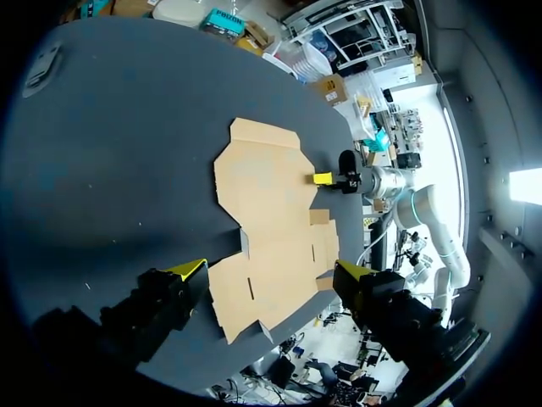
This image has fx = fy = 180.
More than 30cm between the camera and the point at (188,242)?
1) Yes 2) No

2

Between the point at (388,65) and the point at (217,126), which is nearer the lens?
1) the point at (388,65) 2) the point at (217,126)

2

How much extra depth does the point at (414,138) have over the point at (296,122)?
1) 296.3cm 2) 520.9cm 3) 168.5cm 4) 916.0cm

1

